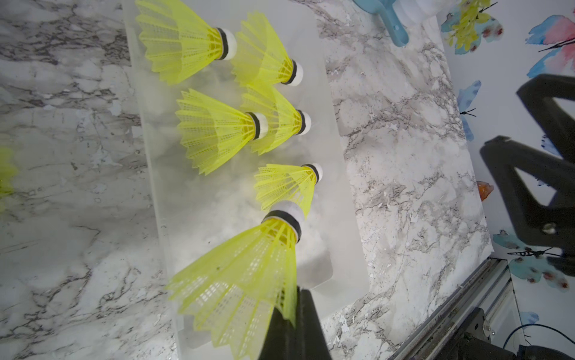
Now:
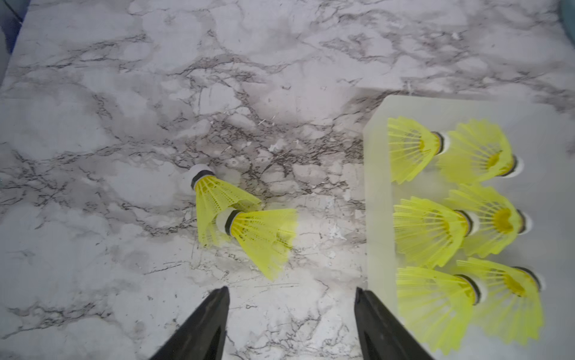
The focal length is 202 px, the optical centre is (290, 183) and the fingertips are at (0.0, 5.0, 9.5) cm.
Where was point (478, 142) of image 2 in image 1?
[257, 40]
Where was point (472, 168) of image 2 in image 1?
[257, 70]
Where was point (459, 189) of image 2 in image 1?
[248, 91]
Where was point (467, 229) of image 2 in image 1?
[255, 133]
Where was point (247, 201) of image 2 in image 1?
out of view
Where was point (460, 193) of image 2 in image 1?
[250, 98]
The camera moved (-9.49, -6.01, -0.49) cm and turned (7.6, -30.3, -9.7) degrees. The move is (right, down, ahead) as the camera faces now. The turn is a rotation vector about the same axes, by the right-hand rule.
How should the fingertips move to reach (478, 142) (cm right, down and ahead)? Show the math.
Same point in image 1: (257, 40)
Lens distortion: small
Corrected for the turn = (257, 40) rotated by (-7.6, 30.3, 9.7) degrees = (389, 73)
Disparity in x = 389 − 478 = -89 px
Pixels from centre = 389 − 290 = 99 px
Depth = (focal length × move right − pixels from centre × move ahead) ÷ disparity = (202 × (-9.49) − 99 × (-0.49)) ÷ (-89) = (-1916.98 − (-48.51)) ÷ (-89) = -1868.47 ÷ (-89) = 21.0 cm
Right of the camera ≈ 19.6 cm
Down from the camera ≈ -4.0 cm
Offset = (right, down, depth) − fingertips = (19.6, -4.0, 21.0) − (0.0, 5.0, 9.5) = (19.6, -9.0, 11.5) cm
Is that point where the fingertips would close? no
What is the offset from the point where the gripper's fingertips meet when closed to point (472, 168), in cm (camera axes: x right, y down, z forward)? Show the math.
Same point in image 1: (257, 70)
Lens distortion: small
Corrected for the turn = (257, 70) rotated by (-7.6, 30.3, 9.7) degrees = (384, 101)
Disparity in x = 384 − 472 = -88 px
Pixels from centre = 384 − 290 = 94 px
Depth = (focal length × move right − pixels from centre × move ahead) ÷ disparity = (202 × (-9.49) − 94 × (-0.49)) ÷ (-88) = (-1916.98 − (-46.06)) ÷ (-88) = -1870.92 ÷ (-88) = 21.3 cm
Right of the camera ≈ 19.3 cm
Down from the camera ≈ -1.4 cm
Offset = (right, down, depth) − fingertips = (19.3, -1.4, 21.3) − (0.0, 5.0, 9.5) = (19.3, -6.4, 11.8) cm
Is that point where the fingertips would close? no
